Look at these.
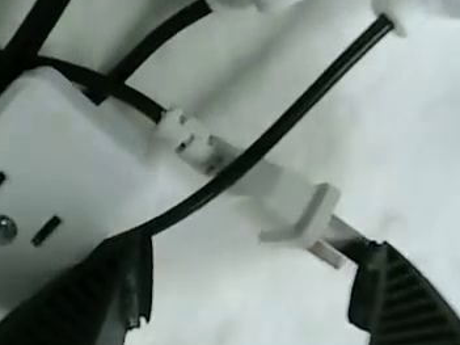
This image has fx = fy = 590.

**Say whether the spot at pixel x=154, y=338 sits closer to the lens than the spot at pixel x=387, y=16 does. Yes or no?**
no

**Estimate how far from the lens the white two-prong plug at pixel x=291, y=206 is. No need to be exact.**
about 13 centimetres

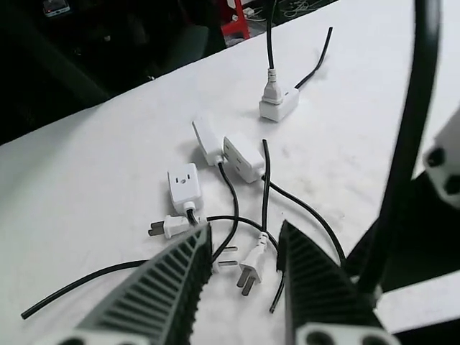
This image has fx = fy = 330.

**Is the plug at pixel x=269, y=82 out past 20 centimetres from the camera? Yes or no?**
yes

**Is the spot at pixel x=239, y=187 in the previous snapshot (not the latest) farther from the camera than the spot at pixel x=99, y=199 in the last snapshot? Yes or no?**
no

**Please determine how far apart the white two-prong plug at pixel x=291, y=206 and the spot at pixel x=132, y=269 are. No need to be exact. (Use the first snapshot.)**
about 4 centimetres

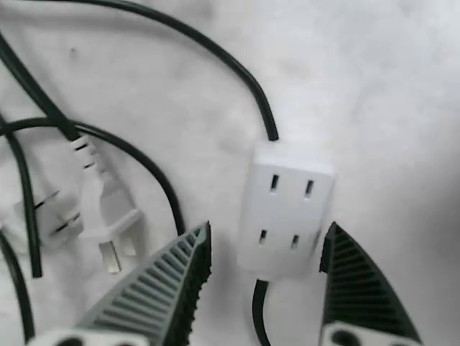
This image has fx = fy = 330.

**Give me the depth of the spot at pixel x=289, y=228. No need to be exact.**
about 13 centimetres

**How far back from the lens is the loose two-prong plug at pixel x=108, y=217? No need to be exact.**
about 13 centimetres

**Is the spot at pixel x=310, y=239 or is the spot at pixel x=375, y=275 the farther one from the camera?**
the spot at pixel x=310, y=239

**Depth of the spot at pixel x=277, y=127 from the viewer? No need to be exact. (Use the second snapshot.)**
about 33 centimetres

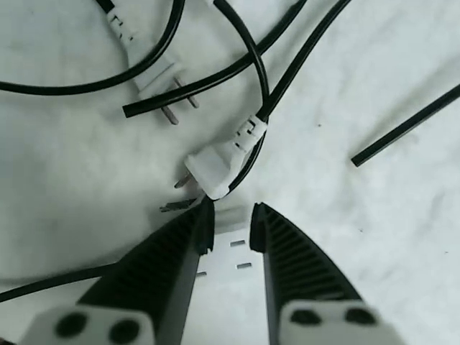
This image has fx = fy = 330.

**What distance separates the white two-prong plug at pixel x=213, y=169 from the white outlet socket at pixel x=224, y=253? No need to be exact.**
about 4 centimetres

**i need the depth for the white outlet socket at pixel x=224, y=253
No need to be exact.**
about 16 centimetres

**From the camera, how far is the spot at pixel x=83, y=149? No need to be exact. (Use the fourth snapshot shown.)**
about 16 centimetres

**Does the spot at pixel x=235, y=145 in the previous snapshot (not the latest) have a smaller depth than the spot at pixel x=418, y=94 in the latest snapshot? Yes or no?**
yes

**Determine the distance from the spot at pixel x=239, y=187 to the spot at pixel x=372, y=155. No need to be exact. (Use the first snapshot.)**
about 3 centimetres

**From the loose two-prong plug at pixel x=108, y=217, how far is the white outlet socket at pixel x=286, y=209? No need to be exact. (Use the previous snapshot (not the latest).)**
about 7 centimetres

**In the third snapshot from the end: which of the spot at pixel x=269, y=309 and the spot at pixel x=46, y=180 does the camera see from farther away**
the spot at pixel x=46, y=180

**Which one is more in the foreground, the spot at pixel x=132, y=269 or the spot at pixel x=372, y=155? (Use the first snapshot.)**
the spot at pixel x=132, y=269

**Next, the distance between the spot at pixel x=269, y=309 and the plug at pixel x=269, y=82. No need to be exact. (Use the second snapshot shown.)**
about 20 centimetres

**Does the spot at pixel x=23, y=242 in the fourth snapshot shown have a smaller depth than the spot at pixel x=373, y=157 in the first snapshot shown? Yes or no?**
no

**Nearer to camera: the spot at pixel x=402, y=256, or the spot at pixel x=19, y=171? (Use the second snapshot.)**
the spot at pixel x=402, y=256

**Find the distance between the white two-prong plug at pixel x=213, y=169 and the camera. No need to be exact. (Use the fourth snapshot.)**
about 15 centimetres

